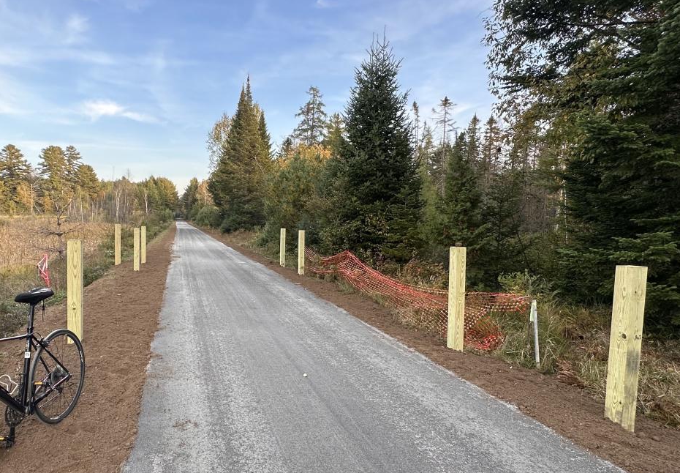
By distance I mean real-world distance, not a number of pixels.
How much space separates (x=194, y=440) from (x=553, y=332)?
15.7 ft

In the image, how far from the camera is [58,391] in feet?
9.85

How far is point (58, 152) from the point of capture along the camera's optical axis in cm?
5184

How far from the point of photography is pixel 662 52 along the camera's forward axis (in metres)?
5.45

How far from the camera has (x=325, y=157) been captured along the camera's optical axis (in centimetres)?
2206

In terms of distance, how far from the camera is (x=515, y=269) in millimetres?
9976

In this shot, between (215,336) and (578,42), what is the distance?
9020 millimetres

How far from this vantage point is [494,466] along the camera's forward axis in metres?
2.86

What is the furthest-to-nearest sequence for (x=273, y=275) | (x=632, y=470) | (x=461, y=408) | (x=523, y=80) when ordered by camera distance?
(x=273, y=275)
(x=523, y=80)
(x=461, y=408)
(x=632, y=470)

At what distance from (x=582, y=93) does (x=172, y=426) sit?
28.5 ft

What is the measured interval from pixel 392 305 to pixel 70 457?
233 inches

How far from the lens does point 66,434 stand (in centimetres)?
267

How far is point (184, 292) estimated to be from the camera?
27.0ft

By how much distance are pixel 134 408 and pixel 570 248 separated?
635cm

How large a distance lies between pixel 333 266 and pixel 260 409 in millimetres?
7642

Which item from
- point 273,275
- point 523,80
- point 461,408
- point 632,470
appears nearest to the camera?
point 632,470

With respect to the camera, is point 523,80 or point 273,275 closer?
point 523,80

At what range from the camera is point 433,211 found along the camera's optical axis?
14432mm

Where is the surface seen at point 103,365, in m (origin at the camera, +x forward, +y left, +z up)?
(4.06, 2.65, -1.44)

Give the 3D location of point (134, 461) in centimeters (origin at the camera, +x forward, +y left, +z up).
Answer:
(244, 138, -150)

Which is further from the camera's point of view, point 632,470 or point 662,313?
point 662,313

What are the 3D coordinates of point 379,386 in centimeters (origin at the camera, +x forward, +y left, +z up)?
(408, -33, -148)

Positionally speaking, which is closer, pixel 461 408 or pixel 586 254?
pixel 461 408
